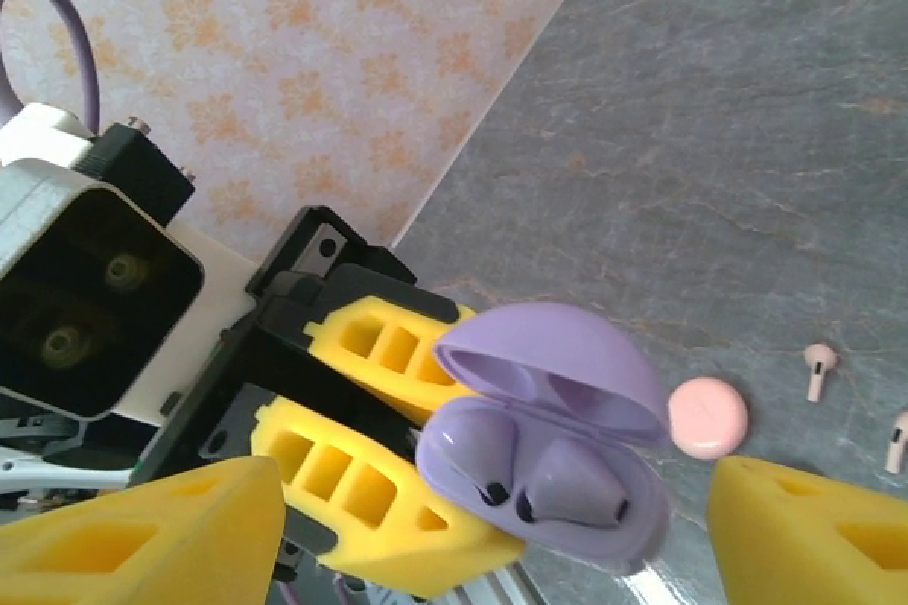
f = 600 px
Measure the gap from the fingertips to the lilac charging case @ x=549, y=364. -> ~21 mm
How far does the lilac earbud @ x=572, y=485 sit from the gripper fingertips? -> ~14 mm
